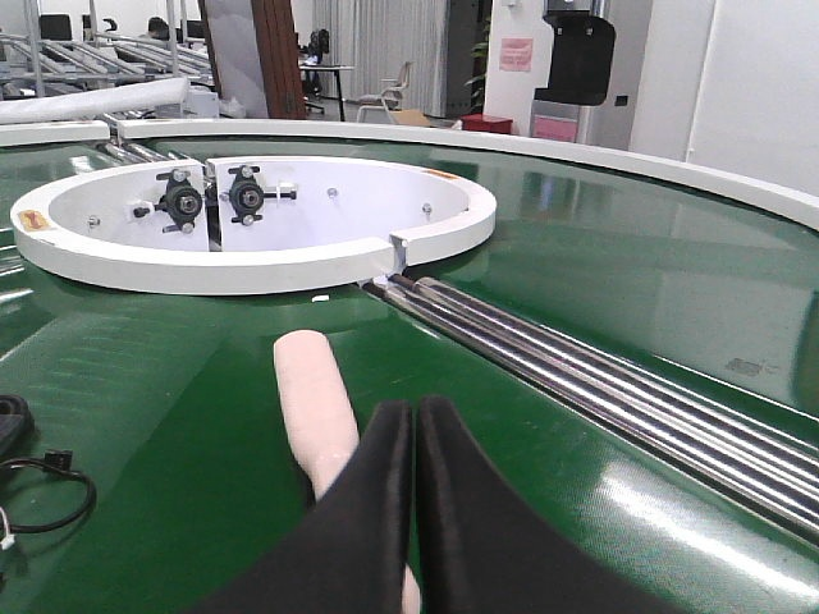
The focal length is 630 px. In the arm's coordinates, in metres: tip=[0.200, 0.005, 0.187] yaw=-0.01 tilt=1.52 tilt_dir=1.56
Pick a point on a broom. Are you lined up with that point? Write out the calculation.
Broom: at (312, 403)
Spot straight below the gripper: below the picture
Error right in the picture ≈ -0.046 m
Error up in the picture ≈ 0.202 m
Picture right, in the arm's axes = (cos(yaw), sin(yaw)) = (cos(-0.01), sin(-0.01)) = (1.000, -0.010)
Picture up, in the arm's axes = (-sin(yaw), cos(yaw)) = (0.010, 1.000)
Move = error right · picture right + error up · picture up = -0.046 · (1.000, -0.010) + 0.202 · (0.010, 1.000) = (-0.044, 0.202) m
Goal = tip + move = (0.200, 0.005) + (-0.044, 0.202) = (0.156, 0.207) m
Distance to move = √((-0.044)² + 0.202²) = 0.207 m
Lined up (within 0.02 m)? 0.207 ≥ 0.02, so no
